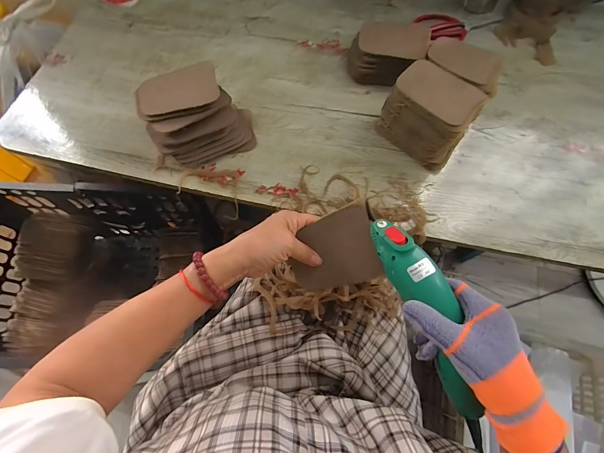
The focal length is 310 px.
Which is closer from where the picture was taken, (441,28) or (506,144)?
(506,144)

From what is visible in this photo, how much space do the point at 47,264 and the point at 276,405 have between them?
698 millimetres

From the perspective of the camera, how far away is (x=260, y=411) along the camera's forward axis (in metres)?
0.229

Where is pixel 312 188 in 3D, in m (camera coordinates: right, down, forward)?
(0.017, -0.064, 0.506)

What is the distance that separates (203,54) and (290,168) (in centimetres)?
31.6

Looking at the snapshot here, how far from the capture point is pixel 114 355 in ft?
0.898

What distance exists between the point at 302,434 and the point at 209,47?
677 millimetres

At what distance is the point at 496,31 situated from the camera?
0.655 metres

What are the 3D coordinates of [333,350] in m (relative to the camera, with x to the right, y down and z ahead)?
(0.043, 0.167, 0.412)

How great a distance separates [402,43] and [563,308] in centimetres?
95.4

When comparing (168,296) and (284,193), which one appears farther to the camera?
(284,193)

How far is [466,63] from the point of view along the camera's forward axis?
551 mm

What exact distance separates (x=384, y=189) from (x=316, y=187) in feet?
0.370

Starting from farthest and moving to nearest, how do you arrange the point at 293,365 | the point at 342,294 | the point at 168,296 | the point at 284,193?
the point at 284,193
the point at 342,294
the point at 293,365
the point at 168,296

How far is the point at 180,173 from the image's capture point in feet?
1.678

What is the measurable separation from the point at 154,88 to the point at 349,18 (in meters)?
0.453

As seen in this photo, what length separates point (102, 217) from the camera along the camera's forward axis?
0.703 metres

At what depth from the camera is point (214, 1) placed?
0.676m

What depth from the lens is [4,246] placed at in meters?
0.670

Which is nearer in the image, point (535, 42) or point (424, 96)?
point (424, 96)

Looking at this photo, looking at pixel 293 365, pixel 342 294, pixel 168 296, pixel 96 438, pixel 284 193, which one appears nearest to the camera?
pixel 96 438

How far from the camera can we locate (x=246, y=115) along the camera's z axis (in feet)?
1.812

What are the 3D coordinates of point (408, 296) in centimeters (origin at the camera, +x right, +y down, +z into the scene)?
(10.3, 6.7, 29.4)
